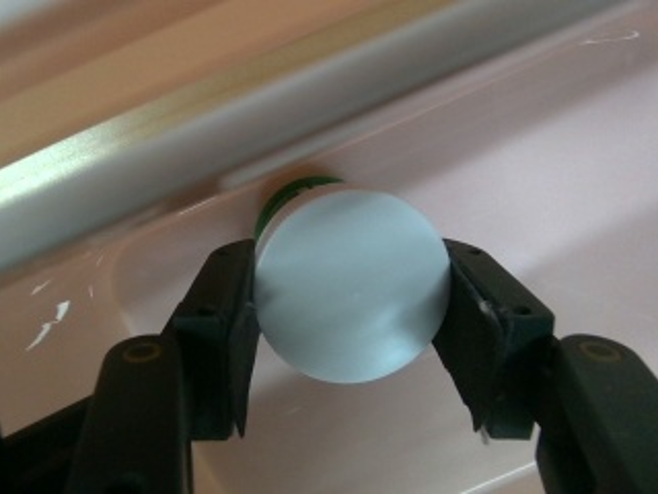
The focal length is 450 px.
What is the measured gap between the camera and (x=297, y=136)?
140mm

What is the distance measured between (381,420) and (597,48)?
14.7 cm

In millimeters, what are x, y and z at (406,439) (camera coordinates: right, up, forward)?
(29, -73, 170)

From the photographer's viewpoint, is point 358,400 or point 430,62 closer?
point 430,62

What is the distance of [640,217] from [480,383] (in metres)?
0.12

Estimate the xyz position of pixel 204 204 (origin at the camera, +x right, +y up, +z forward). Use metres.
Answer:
(-0.040, 0.014, 0.142)

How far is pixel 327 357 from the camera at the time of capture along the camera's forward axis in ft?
0.30

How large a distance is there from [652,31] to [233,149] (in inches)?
5.50

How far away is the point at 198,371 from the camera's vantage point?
73 millimetres

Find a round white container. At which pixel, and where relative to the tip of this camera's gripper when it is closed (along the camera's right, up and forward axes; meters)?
[352,293], offset (0.002, -0.002, -0.024)

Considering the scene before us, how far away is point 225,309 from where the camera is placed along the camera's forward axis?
7.4cm

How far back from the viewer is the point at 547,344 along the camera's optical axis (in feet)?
0.24

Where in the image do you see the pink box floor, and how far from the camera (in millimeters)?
(566, 175), 157 millimeters

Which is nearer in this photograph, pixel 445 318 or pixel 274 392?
pixel 445 318

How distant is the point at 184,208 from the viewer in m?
0.14

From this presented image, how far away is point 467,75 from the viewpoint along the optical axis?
14.5 centimetres

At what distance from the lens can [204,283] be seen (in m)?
0.08

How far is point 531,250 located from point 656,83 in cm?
6.7

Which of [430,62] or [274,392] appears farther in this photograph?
[274,392]
